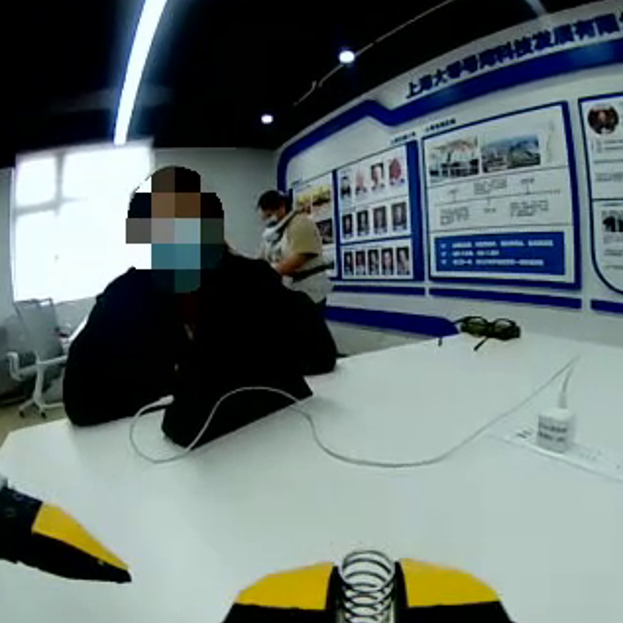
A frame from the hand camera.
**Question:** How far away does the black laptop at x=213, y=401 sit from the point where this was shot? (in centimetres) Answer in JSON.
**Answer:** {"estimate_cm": 48.2}

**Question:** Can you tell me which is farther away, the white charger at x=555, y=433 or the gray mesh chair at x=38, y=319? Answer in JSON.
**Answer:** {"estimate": "gray mesh chair"}

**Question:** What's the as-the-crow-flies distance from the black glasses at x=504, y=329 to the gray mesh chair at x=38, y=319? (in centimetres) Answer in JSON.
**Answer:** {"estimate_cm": 240.4}

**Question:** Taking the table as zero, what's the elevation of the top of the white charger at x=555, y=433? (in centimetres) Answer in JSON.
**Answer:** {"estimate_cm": 4.2}

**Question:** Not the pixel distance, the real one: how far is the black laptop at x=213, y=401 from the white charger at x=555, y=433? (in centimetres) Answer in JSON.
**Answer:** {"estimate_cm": 39.2}

